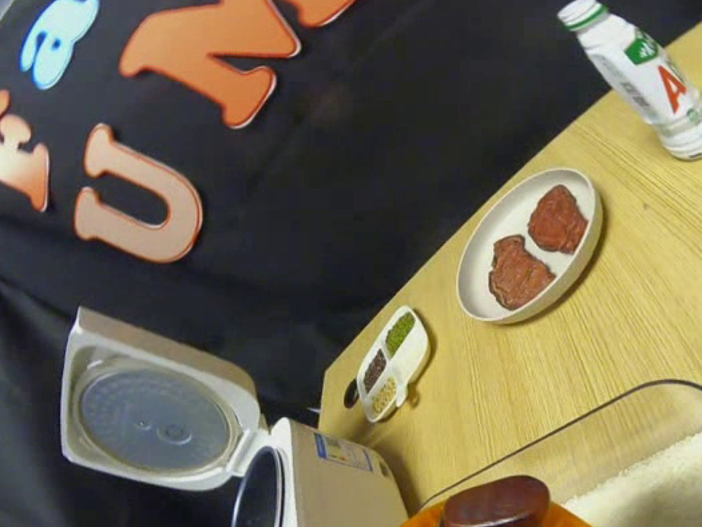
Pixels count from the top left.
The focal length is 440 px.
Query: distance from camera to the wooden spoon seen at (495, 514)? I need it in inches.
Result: About 3.6 in
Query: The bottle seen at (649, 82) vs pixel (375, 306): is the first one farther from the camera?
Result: No
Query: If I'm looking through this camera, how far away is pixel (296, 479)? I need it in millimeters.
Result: About 307 mm
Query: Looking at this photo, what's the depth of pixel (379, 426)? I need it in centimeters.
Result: About 56.1 cm
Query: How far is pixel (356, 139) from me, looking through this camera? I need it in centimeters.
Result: About 66.7 cm
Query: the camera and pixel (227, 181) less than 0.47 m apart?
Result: No
